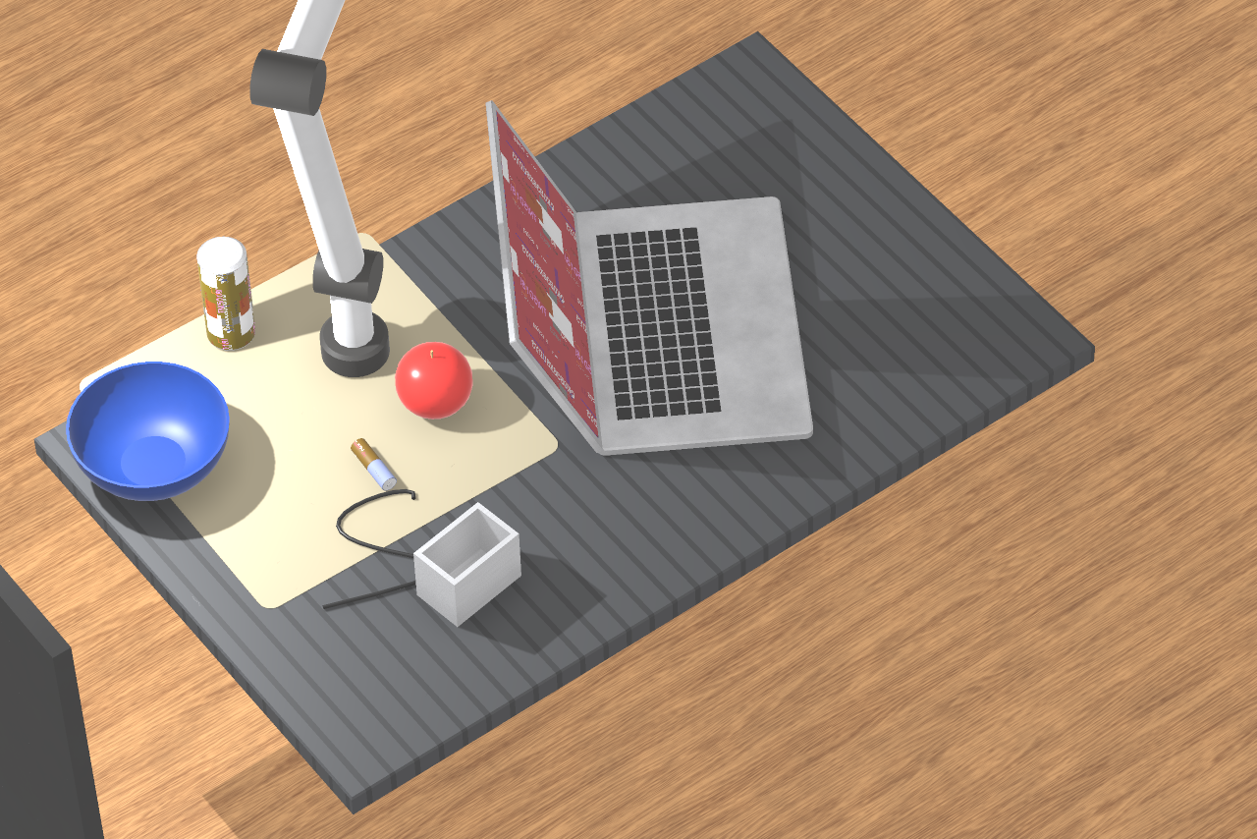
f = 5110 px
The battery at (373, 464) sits 17.7 feet from the camera.
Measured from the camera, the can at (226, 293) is 17.9 feet away.
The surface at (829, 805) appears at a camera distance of 19.5 feet.
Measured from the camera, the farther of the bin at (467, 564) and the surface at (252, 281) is the surface at (252, 281).
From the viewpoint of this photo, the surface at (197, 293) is 21.2 feet away.
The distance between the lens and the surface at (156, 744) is 19.7 feet.
